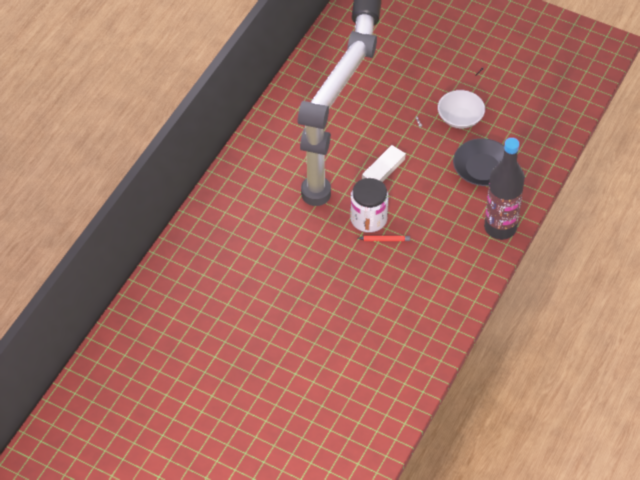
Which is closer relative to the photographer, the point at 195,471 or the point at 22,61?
the point at 195,471

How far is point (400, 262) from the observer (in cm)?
378.5

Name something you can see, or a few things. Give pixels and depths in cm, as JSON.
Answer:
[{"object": "plate", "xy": [478, 160], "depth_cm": 395.1}, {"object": "jar", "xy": [369, 205], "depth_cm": 375.2}]

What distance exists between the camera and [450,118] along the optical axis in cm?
402.8

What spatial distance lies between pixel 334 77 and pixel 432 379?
2.302ft

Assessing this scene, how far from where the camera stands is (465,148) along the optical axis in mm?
3957

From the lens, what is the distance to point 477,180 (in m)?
3.912

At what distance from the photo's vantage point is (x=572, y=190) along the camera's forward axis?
492.5 cm

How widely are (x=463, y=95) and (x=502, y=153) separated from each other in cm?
19.0

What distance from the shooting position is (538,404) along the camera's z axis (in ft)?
14.766

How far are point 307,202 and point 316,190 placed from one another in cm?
4.1

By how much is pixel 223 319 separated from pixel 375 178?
51.0cm

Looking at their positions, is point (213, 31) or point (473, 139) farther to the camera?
point (213, 31)

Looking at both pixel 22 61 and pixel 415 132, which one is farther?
pixel 22 61

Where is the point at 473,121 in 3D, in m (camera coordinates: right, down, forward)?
(0.368, -0.284, 4.016)

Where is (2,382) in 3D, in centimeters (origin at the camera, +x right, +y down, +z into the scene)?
(-64.5, 29.0, 340.4)

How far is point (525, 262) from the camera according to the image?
15.663 feet

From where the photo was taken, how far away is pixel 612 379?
4.545 m
